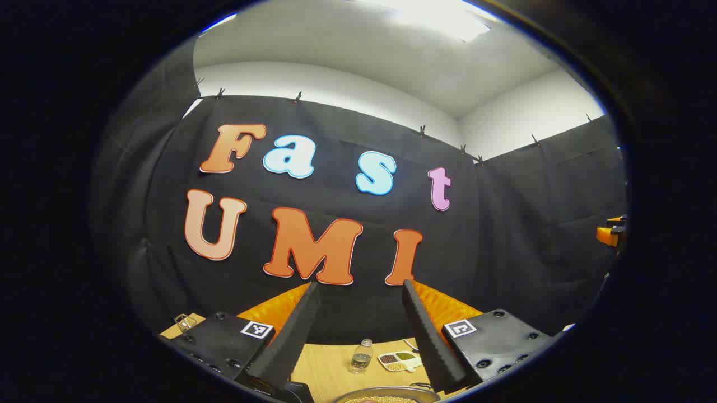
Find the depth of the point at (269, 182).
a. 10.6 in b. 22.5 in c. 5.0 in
b

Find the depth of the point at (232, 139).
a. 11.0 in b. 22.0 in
b

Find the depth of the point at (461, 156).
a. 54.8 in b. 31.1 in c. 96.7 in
b

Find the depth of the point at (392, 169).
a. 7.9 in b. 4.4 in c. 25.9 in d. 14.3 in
c

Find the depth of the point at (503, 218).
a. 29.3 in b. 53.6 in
a

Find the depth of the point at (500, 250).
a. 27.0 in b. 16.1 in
a

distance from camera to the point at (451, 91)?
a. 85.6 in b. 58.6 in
b

